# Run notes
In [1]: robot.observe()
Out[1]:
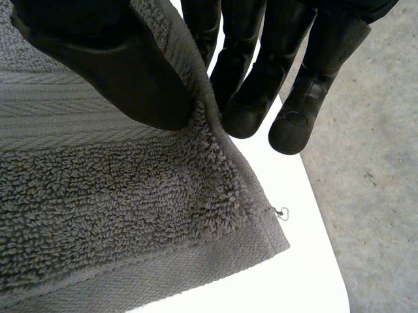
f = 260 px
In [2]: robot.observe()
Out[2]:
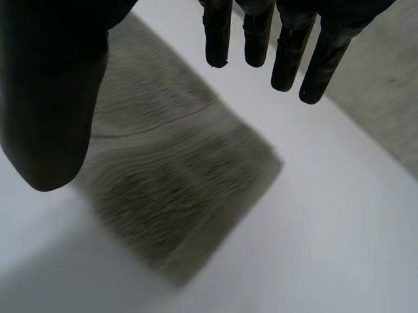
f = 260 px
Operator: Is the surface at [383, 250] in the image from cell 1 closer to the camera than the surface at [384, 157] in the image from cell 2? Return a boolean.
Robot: True
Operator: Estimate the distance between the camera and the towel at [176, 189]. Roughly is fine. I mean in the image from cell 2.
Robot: 34 cm
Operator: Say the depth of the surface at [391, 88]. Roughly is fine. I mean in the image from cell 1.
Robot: 44 cm
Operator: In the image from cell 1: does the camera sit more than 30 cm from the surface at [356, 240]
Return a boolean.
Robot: True
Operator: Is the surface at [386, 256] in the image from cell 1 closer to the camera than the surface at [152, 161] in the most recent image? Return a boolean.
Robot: False
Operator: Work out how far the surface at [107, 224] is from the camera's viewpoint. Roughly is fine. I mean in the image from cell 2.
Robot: 29 cm
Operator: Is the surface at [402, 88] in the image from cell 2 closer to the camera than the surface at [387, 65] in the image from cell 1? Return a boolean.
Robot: False
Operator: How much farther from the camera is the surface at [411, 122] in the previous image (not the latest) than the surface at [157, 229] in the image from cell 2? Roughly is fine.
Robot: 12 cm
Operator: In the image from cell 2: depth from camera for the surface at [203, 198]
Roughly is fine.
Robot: 35 cm
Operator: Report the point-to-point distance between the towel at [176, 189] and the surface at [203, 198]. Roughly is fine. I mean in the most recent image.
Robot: 4 cm
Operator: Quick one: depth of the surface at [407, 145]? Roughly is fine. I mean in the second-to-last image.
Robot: 43 cm
